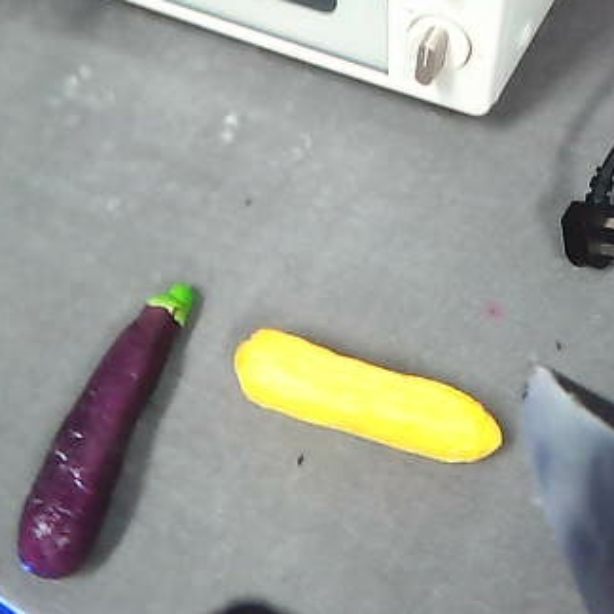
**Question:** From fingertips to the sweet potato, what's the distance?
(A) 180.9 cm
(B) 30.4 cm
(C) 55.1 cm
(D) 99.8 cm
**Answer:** B

